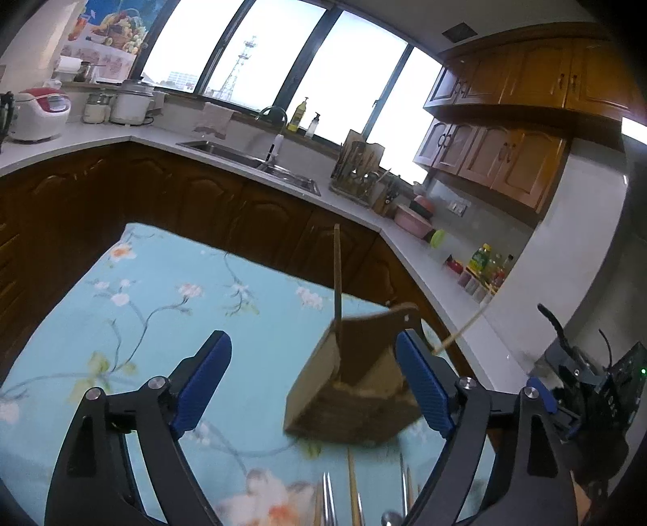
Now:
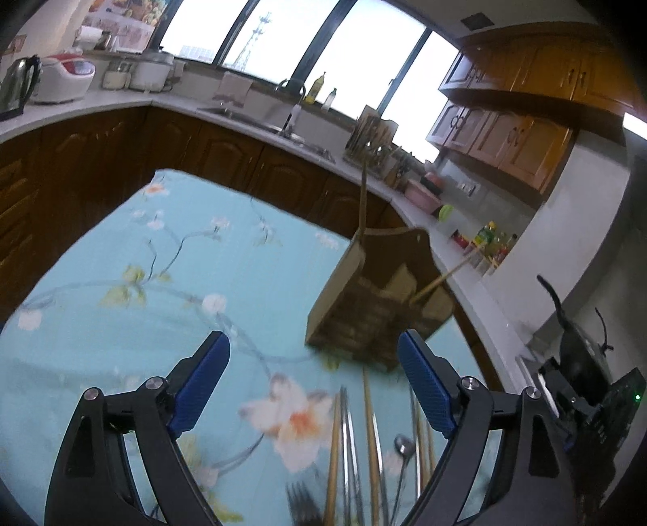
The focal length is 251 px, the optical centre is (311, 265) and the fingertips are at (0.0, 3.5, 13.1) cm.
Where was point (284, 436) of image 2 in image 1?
out of view
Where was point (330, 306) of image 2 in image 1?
[305, 404]
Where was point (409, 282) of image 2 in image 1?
[395, 373]
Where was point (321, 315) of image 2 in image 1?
[297, 410]
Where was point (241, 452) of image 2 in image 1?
out of view
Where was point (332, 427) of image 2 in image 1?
[314, 515]
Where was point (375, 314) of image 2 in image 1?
[355, 408]
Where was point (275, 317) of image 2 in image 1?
[250, 405]
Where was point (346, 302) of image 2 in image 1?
[321, 403]
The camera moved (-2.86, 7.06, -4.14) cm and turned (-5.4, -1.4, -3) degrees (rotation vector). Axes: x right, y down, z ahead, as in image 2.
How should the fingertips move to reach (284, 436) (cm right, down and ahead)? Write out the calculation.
In image 1: out of view, so can't triangulate
Estimated depth ≈ 19.6 cm
Right of the camera ≈ -2.6 cm
Down from the camera ≈ 16.2 cm
Offset = (right, down, depth) - fingertips = (-2.6, 16.2, 19.6) - (0.0, 3.5, 13.1) = (-2.6, 12.7, 6.5) cm
Between the fingers? no
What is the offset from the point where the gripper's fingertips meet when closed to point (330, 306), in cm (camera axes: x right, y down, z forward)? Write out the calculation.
In image 1: (305, 404)
Lens distortion: too large to triangulate
Estimated depth ≈ 27.3 cm
Right of the camera = (x - centre x) × depth / focal length = (330 - 311) × 27.3 / 251 = 2.1 cm
Down from the camera = (y - centre y) × depth / focal length = (306 - 265) × 27.3 / 251 = 4.5 cm
Offset = (right, down, depth) - fingertips = (2.1, 4.5, 27.3) - (0.0, 3.5, 13.1) = (2.1, 1.0, 14.2) cm
Between the fingers? no
